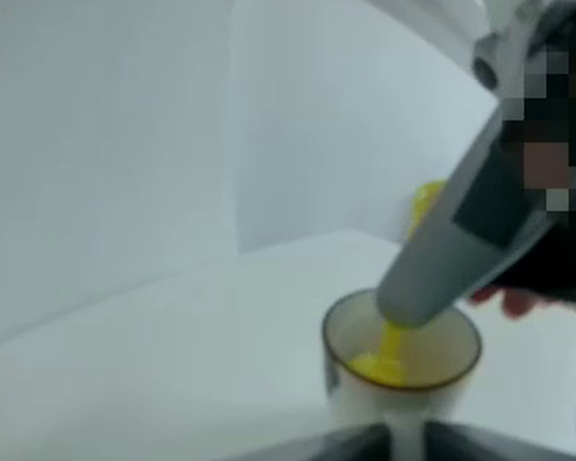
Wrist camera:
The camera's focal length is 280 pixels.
[INFO] distance from camera to the spot at (191, 176): 38.7cm
[INFO] Euclidean distance the spot at (567, 163) to the spot at (191, 176): 39.1cm
[INFO] depth at the spot at (495, 402): 14.3cm
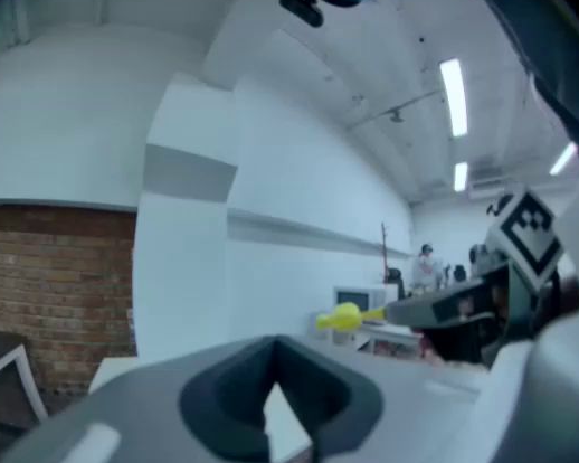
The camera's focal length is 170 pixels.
[INFO] distance from camera to the spot at (278, 97): 134.7cm
[INFO] Euclidean distance the spot at (267, 308) to the spot at (228, 167): 87.8cm
[INFO] depth at the spot at (364, 281): 200.2cm
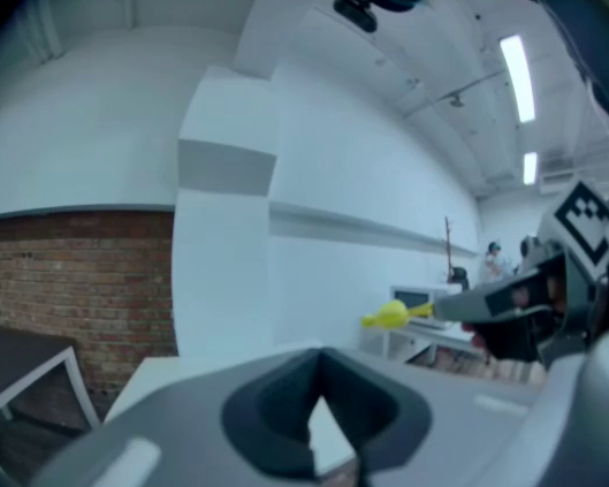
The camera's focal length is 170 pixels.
[INFO] distance from camera to the spot at (373, 199): 119.5cm
[INFO] Euclidean distance the spot at (306, 230) to the spot at (284, 249): 18.6cm
[INFO] depth at the spot at (287, 105): 99.5cm
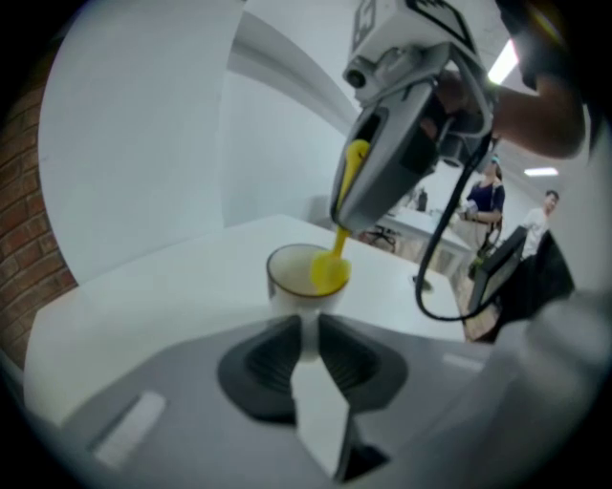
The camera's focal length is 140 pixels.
[INFO] distance from camera to the spot at (375, 205): 7.5cm
[INFO] Euclidean distance the spot at (313, 155) to the spot at (294, 296): 96.0cm
[INFO] depth at the spot at (388, 315): 19.0cm
